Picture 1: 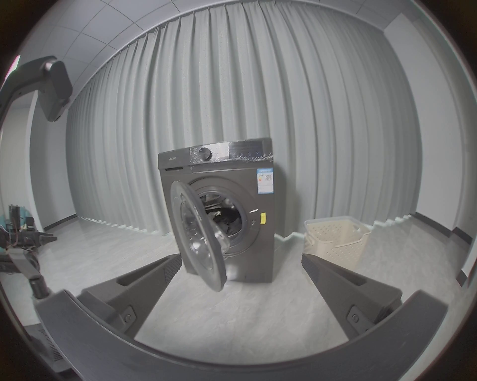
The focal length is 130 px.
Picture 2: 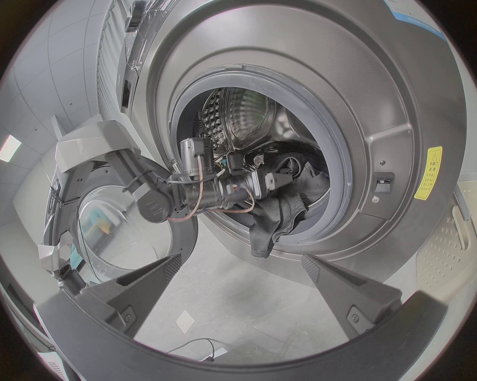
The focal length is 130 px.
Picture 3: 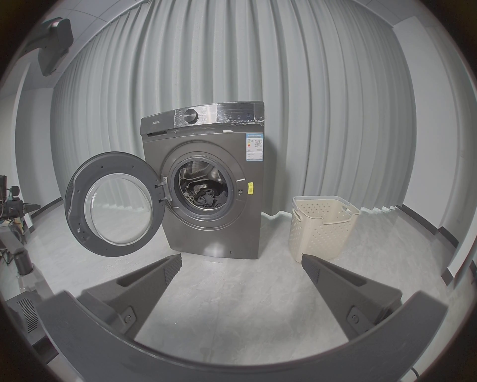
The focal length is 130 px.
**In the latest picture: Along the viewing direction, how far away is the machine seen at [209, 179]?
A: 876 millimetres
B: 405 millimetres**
A

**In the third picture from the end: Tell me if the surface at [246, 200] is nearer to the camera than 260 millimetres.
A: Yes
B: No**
B

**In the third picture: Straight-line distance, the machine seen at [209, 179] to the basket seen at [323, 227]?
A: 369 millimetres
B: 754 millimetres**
B

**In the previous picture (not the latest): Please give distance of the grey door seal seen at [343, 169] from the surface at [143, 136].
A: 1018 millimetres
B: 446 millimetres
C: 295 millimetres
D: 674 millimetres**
B

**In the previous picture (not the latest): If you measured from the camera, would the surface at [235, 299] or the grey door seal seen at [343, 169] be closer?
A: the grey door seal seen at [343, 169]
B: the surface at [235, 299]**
A

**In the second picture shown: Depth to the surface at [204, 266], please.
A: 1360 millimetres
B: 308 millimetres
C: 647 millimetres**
C

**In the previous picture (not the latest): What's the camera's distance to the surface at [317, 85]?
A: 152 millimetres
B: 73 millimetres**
B

